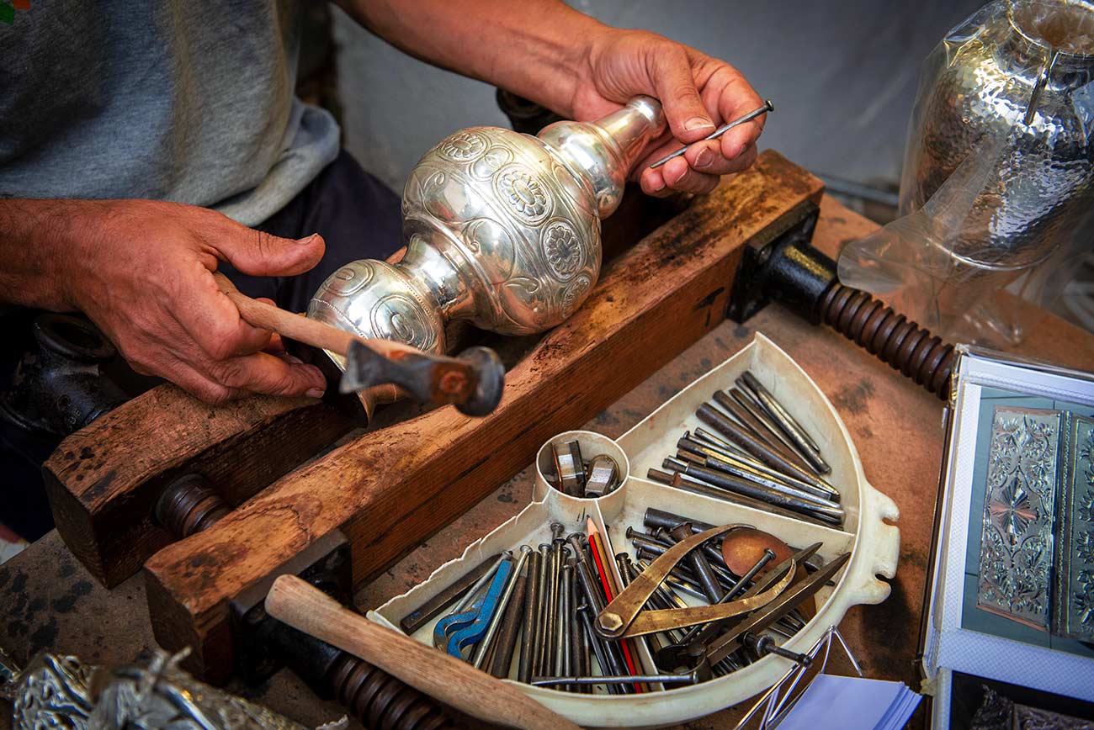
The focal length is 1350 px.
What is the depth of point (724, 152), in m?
0.927
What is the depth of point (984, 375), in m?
0.895
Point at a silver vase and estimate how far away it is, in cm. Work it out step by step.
Location: (495, 230)
Edges: (331, 355), (662, 119)
Size in pixels = √((662 - 331)² + (355 - 119)²) = 407 px
Actual size ≈ 25.1 cm
Distance = focal length × actual size / size in pixels = 1350 × 25.1 / 407 = 83.3 cm
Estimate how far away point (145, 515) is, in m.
0.809
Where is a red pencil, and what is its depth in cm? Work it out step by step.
Location: (608, 586)
Edges: (589, 521), (639, 690)
Size in pixels = √((639 - 589)² + (690 - 521)²) = 176 px
Actual size ≈ 11.2 cm
Distance = focal length × actual size / size in pixels = 1350 × 11.2 / 176 = 85.9 cm
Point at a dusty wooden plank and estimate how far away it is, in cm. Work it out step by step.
Location: (485, 448)
Edges: (156, 634), (819, 186)
Size in pixels = √((819 - 156)² + (634 - 186)²) = 800 px
Actual size ≈ 51.6 cm
Distance = focal length × actual size / size in pixels = 1350 × 51.6 / 800 = 87.1 cm
